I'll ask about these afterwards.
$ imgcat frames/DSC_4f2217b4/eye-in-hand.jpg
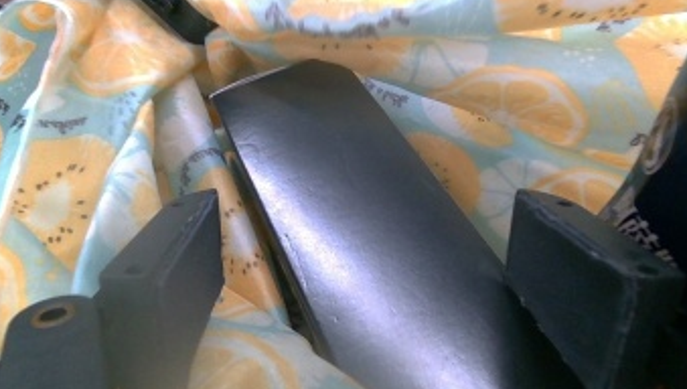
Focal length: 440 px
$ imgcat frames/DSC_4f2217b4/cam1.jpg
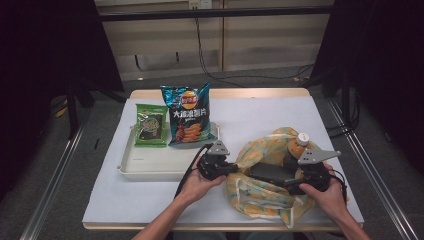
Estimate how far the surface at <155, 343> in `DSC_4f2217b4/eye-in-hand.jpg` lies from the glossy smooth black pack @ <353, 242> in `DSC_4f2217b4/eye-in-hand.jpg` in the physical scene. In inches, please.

2.4 in

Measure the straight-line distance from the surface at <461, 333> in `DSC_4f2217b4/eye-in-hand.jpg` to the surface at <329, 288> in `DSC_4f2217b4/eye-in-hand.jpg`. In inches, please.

1.3 in

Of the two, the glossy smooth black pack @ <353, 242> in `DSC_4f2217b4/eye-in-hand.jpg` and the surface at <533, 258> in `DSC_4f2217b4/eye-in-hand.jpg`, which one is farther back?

the glossy smooth black pack @ <353, 242> in `DSC_4f2217b4/eye-in-hand.jpg`

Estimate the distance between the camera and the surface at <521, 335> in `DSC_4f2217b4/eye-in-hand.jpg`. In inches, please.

3.5 in

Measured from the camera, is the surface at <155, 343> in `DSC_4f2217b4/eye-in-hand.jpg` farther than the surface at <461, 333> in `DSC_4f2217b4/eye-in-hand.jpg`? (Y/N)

N

